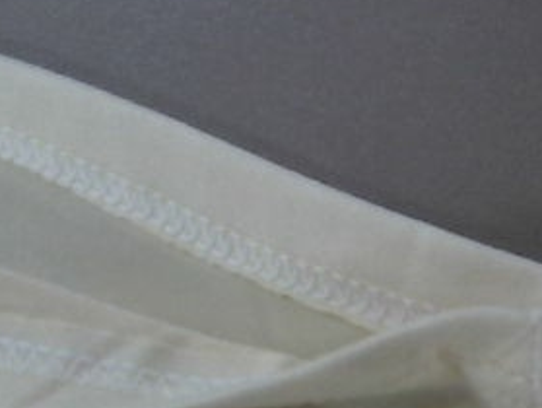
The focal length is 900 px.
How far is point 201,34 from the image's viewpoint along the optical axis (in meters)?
0.180

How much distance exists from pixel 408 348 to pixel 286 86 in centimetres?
5.4

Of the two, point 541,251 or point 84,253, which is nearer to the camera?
point 541,251

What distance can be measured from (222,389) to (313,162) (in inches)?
1.80

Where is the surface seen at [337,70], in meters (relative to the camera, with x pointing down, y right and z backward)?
(-0.024, 0.012, -0.169)

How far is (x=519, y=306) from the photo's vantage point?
0.151m

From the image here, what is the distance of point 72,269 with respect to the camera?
18.4 centimetres

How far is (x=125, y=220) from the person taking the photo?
18.1cm

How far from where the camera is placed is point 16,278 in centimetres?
18.8

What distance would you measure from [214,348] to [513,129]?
0.069 meters

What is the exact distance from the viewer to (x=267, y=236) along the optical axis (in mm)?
171

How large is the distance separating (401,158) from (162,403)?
64 millimetres

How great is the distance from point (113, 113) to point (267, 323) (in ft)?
0.168

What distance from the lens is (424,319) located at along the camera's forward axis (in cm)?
15.5

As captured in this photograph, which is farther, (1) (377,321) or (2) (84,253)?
(2) (84,253)

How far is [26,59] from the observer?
0.194 metres

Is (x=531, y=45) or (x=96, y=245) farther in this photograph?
(x=96, y=245)

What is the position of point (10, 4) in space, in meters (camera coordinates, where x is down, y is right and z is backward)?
(-0.040, -0.052, -0.196)

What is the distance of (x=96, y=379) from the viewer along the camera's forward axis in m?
0.177

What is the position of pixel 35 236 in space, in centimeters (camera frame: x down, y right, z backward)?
(0.7, -4.6, -18.7)
